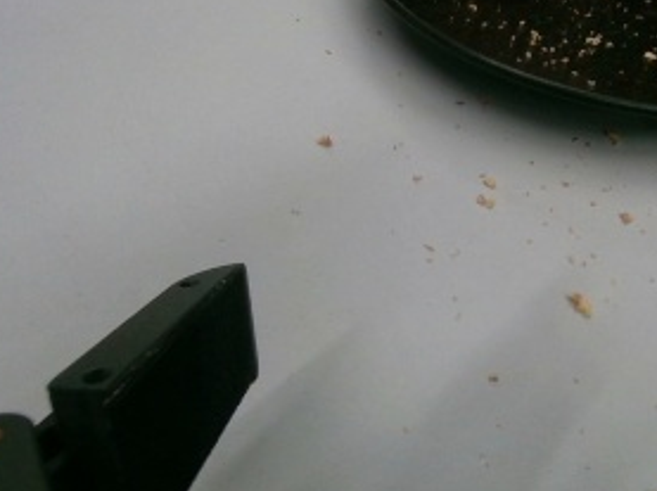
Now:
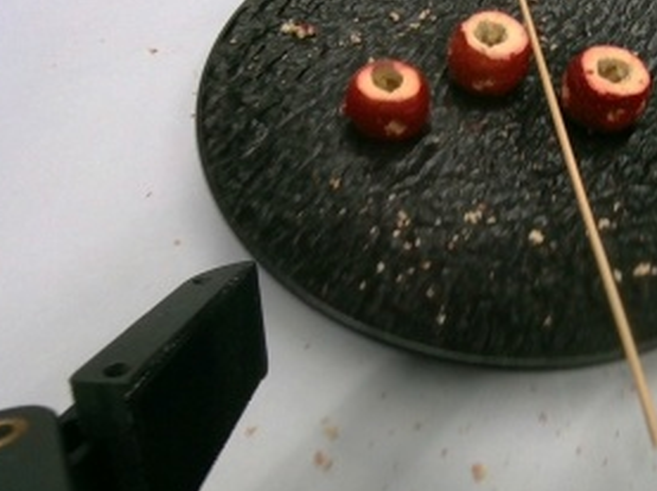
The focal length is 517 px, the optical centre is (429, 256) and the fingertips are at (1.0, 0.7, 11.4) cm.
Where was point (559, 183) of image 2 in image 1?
out of view
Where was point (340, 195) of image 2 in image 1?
[479, 16]
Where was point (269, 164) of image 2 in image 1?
out of view
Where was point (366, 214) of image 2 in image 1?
[504, 29]
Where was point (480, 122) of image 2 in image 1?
out of view
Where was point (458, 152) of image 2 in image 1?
[571, 2]
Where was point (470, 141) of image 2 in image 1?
out of view
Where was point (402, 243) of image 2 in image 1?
[539, 47]
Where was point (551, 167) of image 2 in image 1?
[652, 18]
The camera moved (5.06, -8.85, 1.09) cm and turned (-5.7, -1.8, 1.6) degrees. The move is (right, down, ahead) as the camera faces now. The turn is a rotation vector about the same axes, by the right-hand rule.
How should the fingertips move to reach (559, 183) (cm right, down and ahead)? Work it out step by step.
In image 1: out of view, so can't triangulate
Estimated depth: about 18.2 cm
Right of the camera = (x - centre x) * depth / focal length = (559 - 429) * 18.2 / 517 = 4.6 cm
Down from the camera = (y - centre y) * depth / focal length = (183 - 256) * 18.2 / 517 = -2.6 cm
From the fingertips = (right, down, depth) - fingertips = (4.6, -2.6, 18.2) - (1.0, 0.7, 11.4) = (3.6, -3.3, 6.8) cm
Between the fingers? no
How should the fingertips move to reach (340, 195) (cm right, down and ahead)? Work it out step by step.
In image 1: (479, 16)
Lens distortion: small
With the camera's turn undone = (479, 16) rotated by (5.7, 1.8, -1.6) degrees = (491, -52)
Disparity in y = -52 - 195 = -247 px
Pixels from centre = -52 - 256 = -308 px
Depth = (focal length * move down - pixels from centre * move ahead) / disparity = (517 * (-8.85) - (-308) * 1.09) / (-247) = (-4575.45 - (-335.72)) / (-247) = -4239.73 / (-247) = 17.2 cm
Right of the camera = (x - centre x) * depth / focal length = (340 - 429) * 17.2 / 517 = -3.0 cm
Down from the camera = (y - centre y) * depth / focal length = (195 - 256) * 17.2 / 517 = -2.0 cm
From the fingertips = (right, down, depth) - fingertips = (-3.0, -2.0, 17.2) - (1.0, 0.7, 11.4) = (-4.0, -2.7, 5.8) cm
Between the fingers? no
